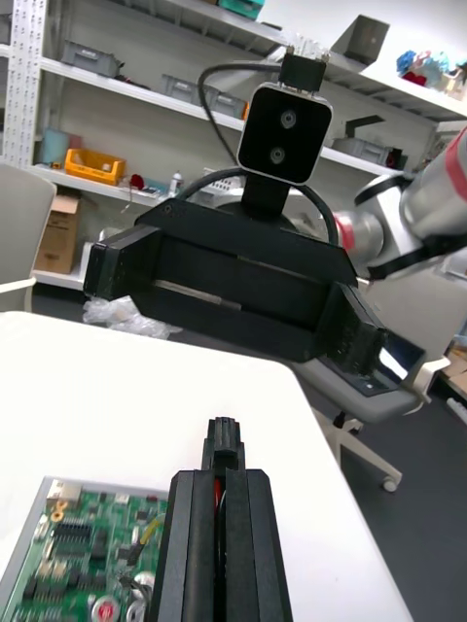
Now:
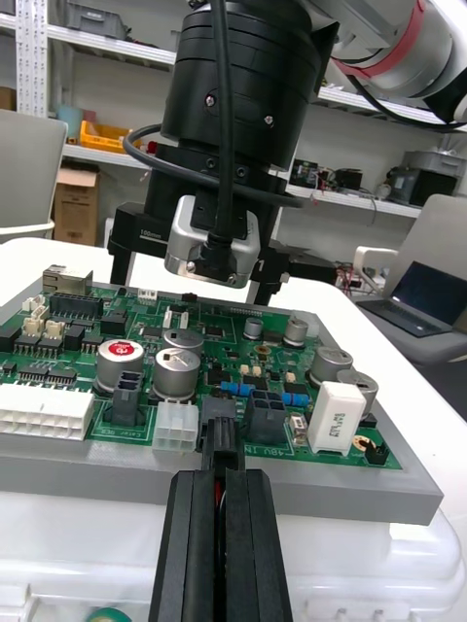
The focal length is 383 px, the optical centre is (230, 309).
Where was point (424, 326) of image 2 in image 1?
[374, 384]
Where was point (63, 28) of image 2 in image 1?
[57, 62]
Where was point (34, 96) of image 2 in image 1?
[22, 122]
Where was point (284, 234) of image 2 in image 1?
hidden
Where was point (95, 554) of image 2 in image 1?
out of view
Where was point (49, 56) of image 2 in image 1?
[40, 83]
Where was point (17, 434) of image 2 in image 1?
out of view
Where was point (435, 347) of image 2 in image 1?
[380, 408]
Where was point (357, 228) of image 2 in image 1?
hidden
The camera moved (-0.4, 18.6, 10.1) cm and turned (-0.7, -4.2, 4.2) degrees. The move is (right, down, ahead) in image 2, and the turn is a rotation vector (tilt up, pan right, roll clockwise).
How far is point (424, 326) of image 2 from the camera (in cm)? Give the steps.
Match in image 1: (374, 384)
Lens distortion: small
Corrected for the turn = (374, 384) rotated by (0.7, 4.2, -4.2) degrees = (412, 369)
Shift in y = 369 - 326 = 43 px
Pixels from centre = 369 - 309 = 60 px
Depth = (focal length · move down - pixels from centre · move ahead) / shift = (383 · 18.6 - 60 · 10.1) / 43 = (7123.8 - 606) / 43 = 6517.8 / 43 = 151.6 cm
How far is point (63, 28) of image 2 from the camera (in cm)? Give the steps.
Match in image 1: (57, 62)
Lens distortion: too large to triangulate
Depth ≈ 197.0 cm
